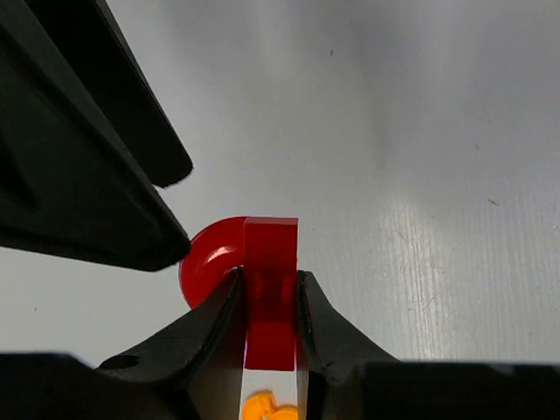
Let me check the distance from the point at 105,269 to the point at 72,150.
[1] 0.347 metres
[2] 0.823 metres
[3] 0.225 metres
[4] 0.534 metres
[1]

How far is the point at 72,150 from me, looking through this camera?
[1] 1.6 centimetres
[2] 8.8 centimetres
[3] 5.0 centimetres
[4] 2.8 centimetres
[2]

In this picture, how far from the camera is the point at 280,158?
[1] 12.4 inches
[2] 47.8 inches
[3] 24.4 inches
[1]

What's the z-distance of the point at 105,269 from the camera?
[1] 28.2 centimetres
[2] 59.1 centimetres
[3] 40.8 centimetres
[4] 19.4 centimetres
[3]

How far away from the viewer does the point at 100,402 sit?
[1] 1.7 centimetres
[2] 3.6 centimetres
[2]

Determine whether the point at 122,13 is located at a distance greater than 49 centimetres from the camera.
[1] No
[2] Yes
[1]

